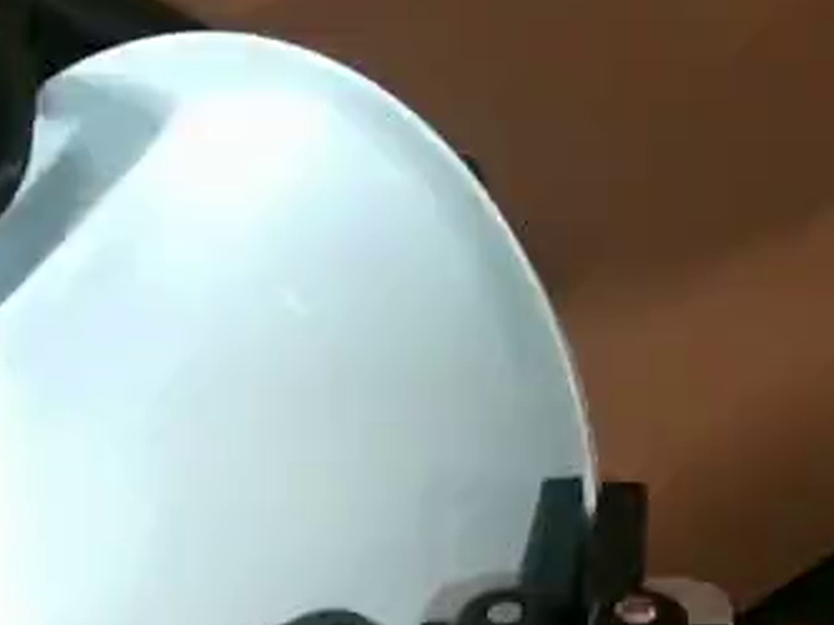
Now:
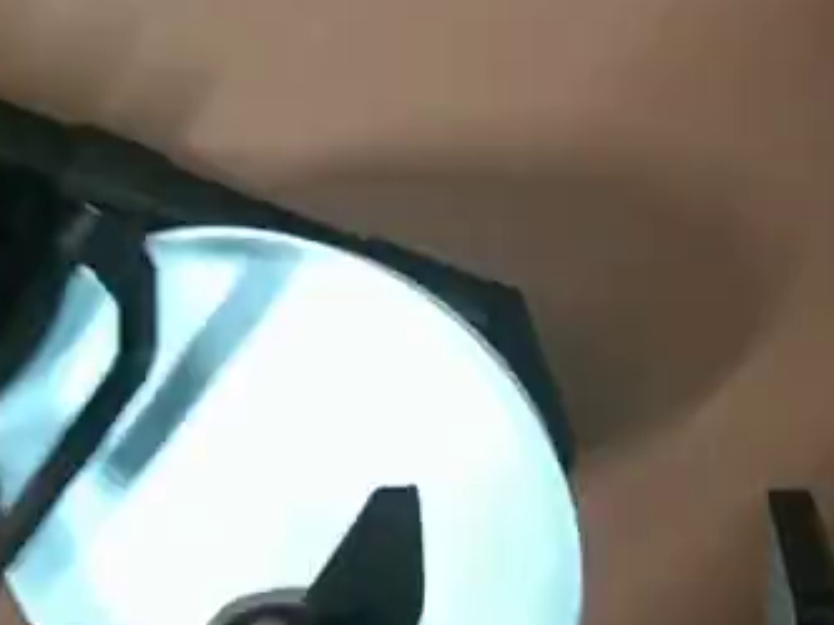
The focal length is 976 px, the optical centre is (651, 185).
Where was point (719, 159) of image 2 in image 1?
[722, 47]
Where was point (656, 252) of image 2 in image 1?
[637, 146]
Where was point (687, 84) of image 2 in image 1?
out of view
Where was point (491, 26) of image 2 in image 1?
out of view
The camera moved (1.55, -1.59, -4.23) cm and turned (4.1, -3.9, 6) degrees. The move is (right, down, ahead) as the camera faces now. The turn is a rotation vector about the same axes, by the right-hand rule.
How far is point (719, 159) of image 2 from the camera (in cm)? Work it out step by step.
Same point in image 1: (722, 47)
Lens distortion: small
Corrected for the turn = (722, 47) rotated by (-4.1, 3.9, -6) degrees = (777, 107)
Disparity in x = 777 − 719 = 58 px
Pixels from centre = 777 − 651 = 126 px
Depth = (focal length × move right − pixels from centre × move ahead) / disparity = (976 × 1.55 − 126 × (-4.23)) / 58 = (1512.8 − (-532.98)) / 58 = 2045.78 / 58 = 35.3 cm
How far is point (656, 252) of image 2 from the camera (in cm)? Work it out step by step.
Same point in image 1: (637, 146)
Lens distortion: small
Corrected for the turn = (637, 146) rotated by (-4.1, 3.9, -6) degrees = (703, 214)
Disparity in x = 703 − 656 = 47 px
Pixels from centre = 703 − 651 = 52 px
Depth = (focal length × move right − pixels from centre × move ahead) / disparity = (976 × 1.55 − 52 × (-4.23)) / 47 = (1512.8 − (-219.96)) / 47 = 1732.76 / 47 = 36.9 cm
